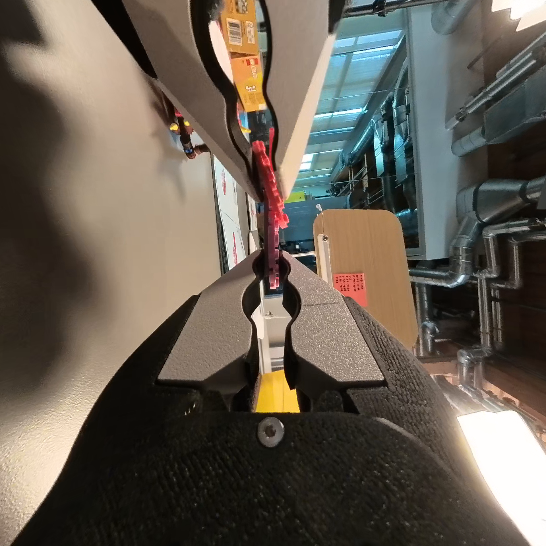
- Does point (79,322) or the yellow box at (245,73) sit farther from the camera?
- the yellow box at (245,73)
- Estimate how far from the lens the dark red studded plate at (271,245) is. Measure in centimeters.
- 12.1 cm
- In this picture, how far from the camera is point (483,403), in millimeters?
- 2347 mm
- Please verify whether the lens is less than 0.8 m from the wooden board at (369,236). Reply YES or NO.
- YES
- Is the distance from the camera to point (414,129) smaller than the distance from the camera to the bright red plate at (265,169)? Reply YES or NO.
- NO
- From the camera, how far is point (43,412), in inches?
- 2.7 in
